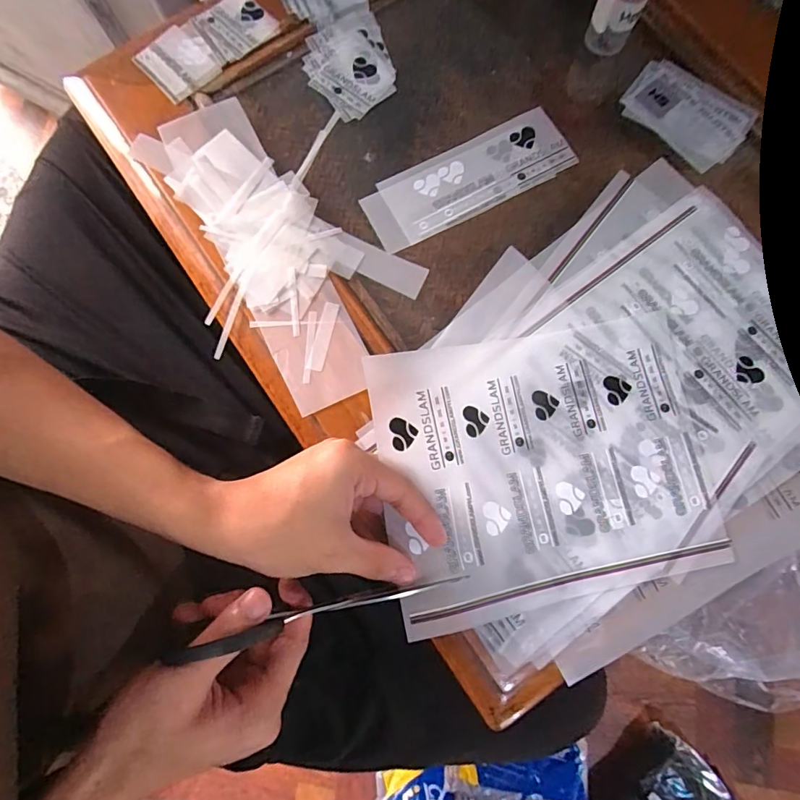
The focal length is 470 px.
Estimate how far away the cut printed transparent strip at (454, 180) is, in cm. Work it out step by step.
Endpoints: (371, 227), (561, 134)
Real span ≈ 17.8 cm
Span in the image = √((561 - 371)² + (227 - 134)²) = 212 px
Depth = focal length × real span / span in the image = 470 × 17.8 / 212 = 39.5 cm
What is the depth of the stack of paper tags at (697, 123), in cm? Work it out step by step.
Endpoints: (638, 74), (737, 149)
Real span ≈ 10.6 cm
Span in the image = √((737 - 638)² + (149 - 74)²) = 124 px
Depth = focal length × real span / span in the image = 470 × 10.6 / 124 = 40.2 cm
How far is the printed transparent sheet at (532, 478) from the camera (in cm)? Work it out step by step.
Endpoints: (385, 508), (743, 452)
Real span ≈ 25.6 cm
Span in the image = √((743 - 385)² + (508 - 452)²) = 362 px
Depth = focal length × real span / span in the image = 470 × 25.6 / 362 = 33.2 cm
